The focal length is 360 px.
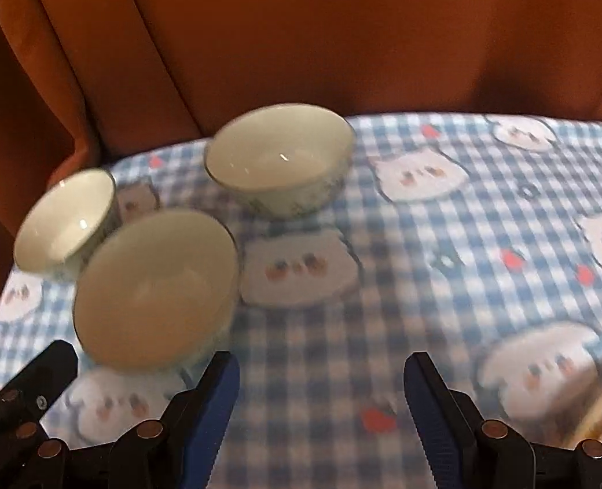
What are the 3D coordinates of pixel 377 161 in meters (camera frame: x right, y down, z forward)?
(0.079, -0.088, 0.363)

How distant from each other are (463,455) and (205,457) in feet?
0.206

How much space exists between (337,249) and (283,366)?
0.108m

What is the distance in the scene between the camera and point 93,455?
66 millimetres

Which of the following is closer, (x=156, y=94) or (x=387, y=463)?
(x=387, y=463)

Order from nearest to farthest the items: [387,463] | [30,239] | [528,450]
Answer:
[528,450], [387,463], [30,239]

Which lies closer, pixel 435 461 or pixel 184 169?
pixel 435 461

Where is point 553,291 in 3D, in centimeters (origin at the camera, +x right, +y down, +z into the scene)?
(21.2, 3.7, 24.4)

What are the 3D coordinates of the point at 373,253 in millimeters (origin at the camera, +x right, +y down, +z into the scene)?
(60, 7, 291)

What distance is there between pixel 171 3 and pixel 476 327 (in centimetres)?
40.0

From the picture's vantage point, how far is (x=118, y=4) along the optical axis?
0.836ft

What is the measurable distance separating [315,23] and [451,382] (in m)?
0.349

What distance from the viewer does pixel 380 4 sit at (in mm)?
297

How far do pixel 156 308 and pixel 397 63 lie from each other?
349 mm

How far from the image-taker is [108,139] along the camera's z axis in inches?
15.67

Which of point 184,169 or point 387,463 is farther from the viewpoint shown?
point 184,169

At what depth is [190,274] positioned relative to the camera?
25.2 centimetres

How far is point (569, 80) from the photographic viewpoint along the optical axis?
0.336 m

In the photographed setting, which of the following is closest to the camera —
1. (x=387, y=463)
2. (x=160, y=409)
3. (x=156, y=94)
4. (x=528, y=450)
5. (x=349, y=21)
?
(x=528, y=450)

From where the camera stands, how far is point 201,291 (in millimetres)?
246

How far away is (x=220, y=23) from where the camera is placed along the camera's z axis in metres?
0.305

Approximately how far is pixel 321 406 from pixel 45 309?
0.971 ft

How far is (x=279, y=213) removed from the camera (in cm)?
28.1
